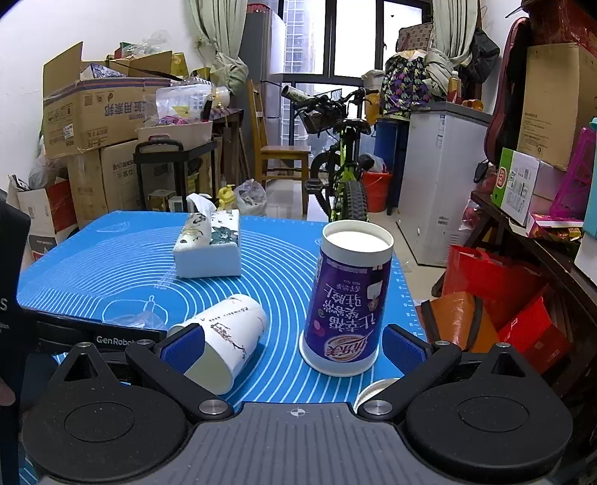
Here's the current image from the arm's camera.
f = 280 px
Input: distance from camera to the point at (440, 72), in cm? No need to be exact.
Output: 122 cm
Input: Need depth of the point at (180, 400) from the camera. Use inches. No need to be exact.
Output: 2 in
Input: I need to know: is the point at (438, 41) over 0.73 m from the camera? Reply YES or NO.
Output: YES
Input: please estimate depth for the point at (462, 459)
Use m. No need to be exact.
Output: 0.03 m
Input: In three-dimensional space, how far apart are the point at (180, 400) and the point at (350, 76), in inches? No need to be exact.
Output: 123 in
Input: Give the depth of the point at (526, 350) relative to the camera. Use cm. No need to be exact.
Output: 50 cm
